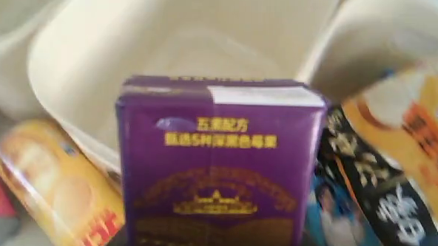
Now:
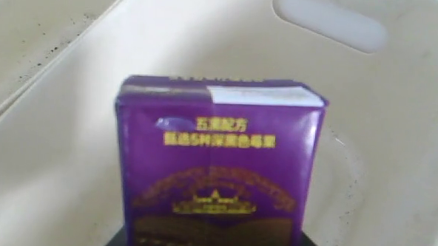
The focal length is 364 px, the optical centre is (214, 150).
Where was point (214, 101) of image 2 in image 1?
moved
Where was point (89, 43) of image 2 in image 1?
out of view
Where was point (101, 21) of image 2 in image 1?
out of view
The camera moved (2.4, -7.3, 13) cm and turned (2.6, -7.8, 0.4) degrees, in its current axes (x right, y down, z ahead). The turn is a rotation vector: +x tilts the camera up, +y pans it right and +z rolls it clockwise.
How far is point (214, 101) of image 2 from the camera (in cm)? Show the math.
Same point in image 1: it moved, so can't triangulate
Depth ~ 7.5 cm
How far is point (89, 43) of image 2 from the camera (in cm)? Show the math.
Same point in image 1: out of view, so can't triangulate
Depth ~ 18.4 cm
